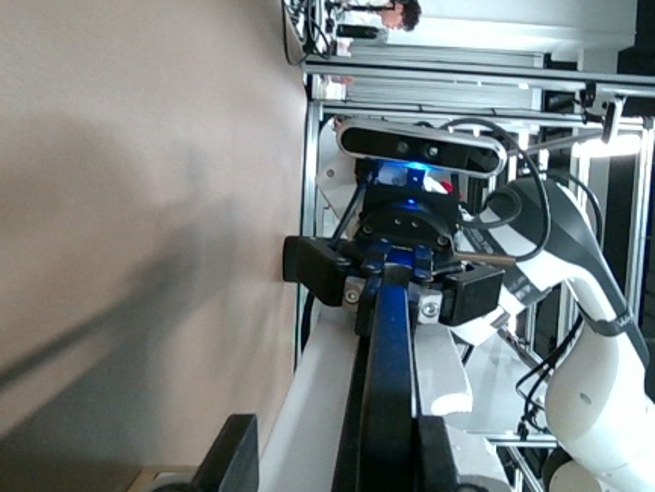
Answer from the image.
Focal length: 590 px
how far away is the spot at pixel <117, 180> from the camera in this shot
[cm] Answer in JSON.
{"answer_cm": 35.5}

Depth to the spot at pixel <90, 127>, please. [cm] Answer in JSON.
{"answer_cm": 31.6}

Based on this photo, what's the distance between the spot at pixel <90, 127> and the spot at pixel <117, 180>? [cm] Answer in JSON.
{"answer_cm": 4.5}

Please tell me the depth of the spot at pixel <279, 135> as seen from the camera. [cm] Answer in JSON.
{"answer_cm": 104.2}

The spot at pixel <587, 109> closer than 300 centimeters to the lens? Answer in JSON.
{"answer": true}

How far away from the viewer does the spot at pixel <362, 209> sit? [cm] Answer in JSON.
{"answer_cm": 37.6}

